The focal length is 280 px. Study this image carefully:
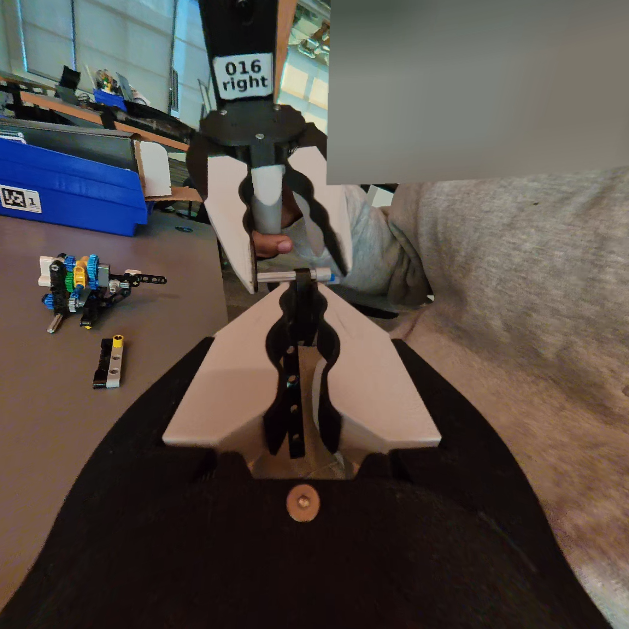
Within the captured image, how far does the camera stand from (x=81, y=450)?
0.169 meters

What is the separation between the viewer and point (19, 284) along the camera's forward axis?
0.274 meters

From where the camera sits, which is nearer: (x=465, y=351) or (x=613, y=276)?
(x=613, y=276)

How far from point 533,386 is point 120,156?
569 mm

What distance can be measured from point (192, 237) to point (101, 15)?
22.990ft

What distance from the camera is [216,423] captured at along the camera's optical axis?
0.222ft

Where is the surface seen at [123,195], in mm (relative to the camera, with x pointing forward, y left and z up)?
(409, 282, 176)

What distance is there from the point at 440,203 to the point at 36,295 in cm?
39.2

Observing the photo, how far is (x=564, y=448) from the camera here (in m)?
0.135

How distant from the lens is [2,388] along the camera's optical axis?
18.5 cm

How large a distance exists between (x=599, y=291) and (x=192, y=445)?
0.204 metres

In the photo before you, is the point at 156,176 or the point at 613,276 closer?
the point at 613,276

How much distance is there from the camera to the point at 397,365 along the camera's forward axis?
8.5 cm

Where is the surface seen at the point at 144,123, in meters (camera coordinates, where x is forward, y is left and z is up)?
(1.318, 0.811, 0.915)

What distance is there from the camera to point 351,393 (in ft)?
0.249

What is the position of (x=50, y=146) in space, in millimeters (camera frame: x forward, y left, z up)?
(387, 372, 237)

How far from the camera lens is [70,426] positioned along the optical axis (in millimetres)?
180

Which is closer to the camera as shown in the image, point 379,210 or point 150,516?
point 150,516

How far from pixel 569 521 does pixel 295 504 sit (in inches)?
4.54

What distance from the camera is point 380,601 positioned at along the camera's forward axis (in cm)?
4.1

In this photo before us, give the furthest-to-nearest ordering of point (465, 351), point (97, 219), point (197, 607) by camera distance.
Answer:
point (97, 219)
point (465, 351)
point (197, 607)

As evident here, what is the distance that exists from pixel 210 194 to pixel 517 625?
18.8cm

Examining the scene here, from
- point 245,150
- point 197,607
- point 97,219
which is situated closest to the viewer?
point 197,607
